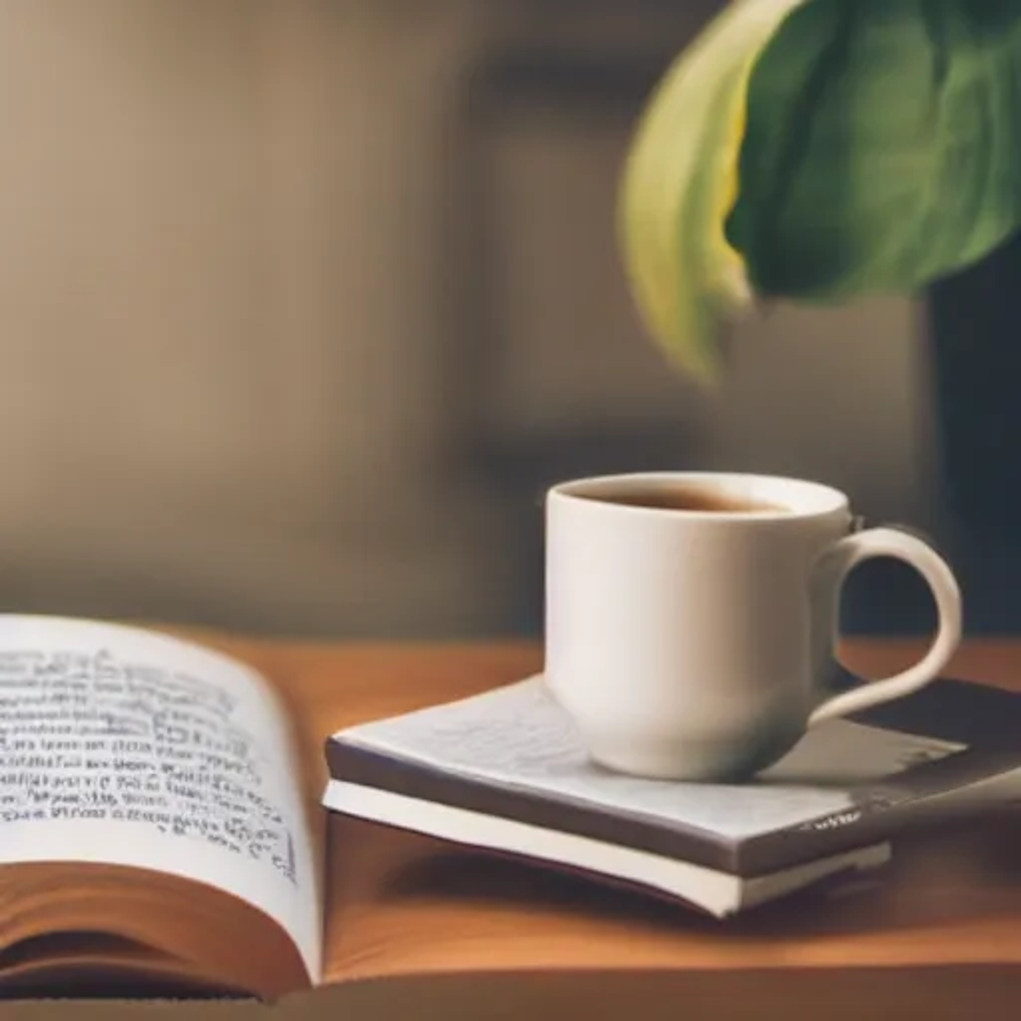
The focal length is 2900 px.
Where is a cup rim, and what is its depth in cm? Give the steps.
Position in the image: (730, 483)
Opposite edges: (551, 487), (846, 499)
Span in pixels = √((846 - 551)² + (499 - 487)²) = 295 px
Physical span ≈ 8.7 cm
Depth = focal length × physical span / span in pixels = 2900 × 8.7 / 295 = 85.5 cm
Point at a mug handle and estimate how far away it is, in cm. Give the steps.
Position in the image: (944, 609)
Opposite edges: (886, 700), (904, 533)
Span in pixels = √((904 - 886)² + (700 - 533)²) = 168 px
Physical span ≈ 4.8 cm
Depth = focal length × physical span / span in pixels = 2900 × 4.8 / 168 = 82.9 cm
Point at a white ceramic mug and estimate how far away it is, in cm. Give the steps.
Position in the image: (712, 617)
Opposite edges: (549, 629), (960, 601)
Span in pixels = √((960 - 549)² + (629 - 601)²) = 412 px
Physical span ≈ 11.6 cm
Depth = focal length × physical span / span in pixels = 2900 × 11.6 / 412 = 81.7 cm
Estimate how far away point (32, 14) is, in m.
1.094
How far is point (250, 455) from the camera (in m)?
1.126
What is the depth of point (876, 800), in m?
0.805
